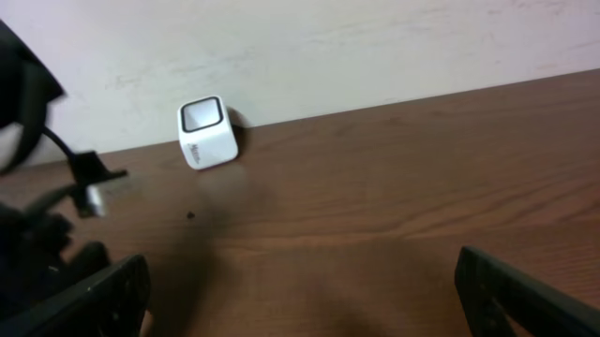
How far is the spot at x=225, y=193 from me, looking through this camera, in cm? 44.4 cm
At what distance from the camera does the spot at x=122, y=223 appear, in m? 0.436 m
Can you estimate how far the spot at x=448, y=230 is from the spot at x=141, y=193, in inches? 17.7 in
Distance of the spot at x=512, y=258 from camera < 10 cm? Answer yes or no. No
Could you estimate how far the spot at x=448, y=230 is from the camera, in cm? 30.1 cm
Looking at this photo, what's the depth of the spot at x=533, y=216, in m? 0.292 m
